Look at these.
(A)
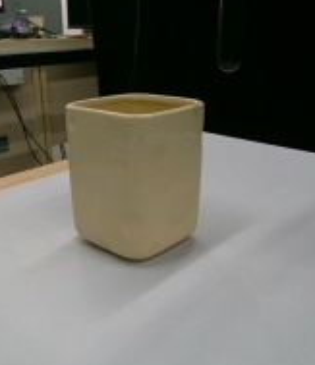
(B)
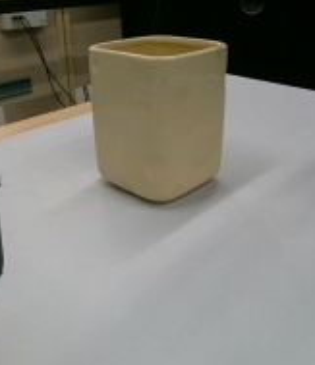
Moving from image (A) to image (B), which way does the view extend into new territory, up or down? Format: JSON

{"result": "down"}

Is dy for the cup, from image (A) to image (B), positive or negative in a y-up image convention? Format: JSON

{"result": "positive"}

